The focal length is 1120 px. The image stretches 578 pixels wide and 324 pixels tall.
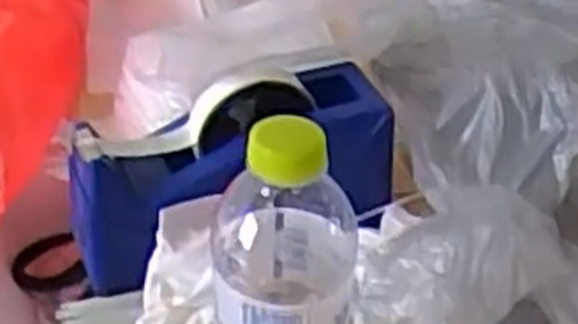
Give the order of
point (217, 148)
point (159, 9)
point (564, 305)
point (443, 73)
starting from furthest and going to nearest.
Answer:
point (159, 9)
point (443, 73)
point (217, 148)
point (564, 305)

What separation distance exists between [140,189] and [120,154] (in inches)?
0.97

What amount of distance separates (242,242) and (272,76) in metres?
0.203

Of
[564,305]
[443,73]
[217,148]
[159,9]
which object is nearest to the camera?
[564,305]

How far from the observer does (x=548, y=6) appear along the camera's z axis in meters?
0.788

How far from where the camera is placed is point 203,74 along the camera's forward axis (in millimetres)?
680

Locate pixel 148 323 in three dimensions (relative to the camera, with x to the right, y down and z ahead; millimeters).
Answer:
(-83, 95, 661)

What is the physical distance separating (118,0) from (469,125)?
38.1 cm

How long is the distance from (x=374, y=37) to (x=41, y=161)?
0.831 ft

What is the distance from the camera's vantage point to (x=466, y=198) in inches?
24.82

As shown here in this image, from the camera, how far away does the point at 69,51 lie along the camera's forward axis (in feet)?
2.969

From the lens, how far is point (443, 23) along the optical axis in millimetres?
818

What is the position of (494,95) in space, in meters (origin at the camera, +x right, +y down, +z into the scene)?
(0.127, -0.041, 0.698)

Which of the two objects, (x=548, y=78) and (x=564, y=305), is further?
(x=548, y=78)

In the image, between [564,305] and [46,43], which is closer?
[564,305]

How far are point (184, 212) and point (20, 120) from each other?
230 mm

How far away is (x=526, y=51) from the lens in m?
0.778

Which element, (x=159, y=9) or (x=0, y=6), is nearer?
(x=0, y=6)

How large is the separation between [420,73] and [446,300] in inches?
8.42

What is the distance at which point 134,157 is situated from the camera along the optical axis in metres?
0.683

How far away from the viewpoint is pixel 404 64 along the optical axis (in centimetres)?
83.0

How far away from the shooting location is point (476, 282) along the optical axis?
0.616 meters

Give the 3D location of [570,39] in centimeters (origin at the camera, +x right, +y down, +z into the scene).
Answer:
(18.6, -8.1, 75.0)
